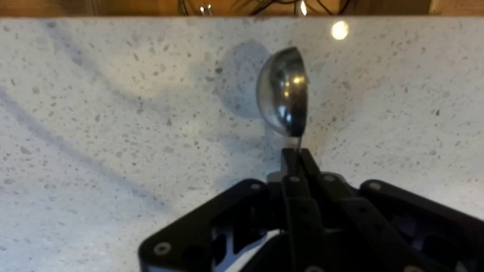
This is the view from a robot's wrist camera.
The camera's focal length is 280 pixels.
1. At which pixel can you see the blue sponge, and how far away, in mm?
There isn't a blue sponge in this view.
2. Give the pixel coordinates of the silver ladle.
(283, 94)
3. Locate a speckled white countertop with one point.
(113, 151)
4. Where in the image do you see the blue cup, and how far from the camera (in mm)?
I don't see the blue cup anywhere in the frame.
